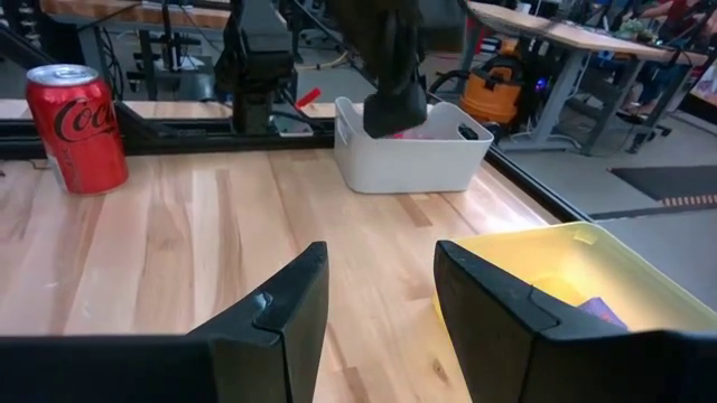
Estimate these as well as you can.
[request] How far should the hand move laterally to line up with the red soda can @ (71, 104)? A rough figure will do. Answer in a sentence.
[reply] Laterally, the red soda can @ (71, 104) lies away from the gripper tips by 0.27 m left.
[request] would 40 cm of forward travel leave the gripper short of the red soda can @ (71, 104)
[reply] no
